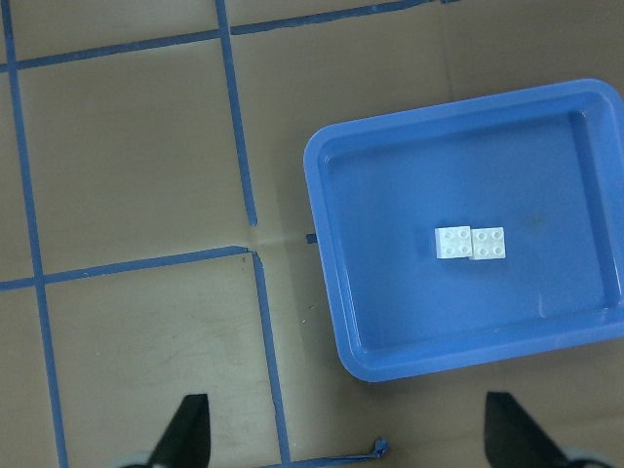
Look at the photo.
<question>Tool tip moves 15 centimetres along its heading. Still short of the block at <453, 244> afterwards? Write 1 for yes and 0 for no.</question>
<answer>1</answer>
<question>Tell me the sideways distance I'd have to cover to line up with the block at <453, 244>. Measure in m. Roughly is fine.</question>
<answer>0.13 right</answer>
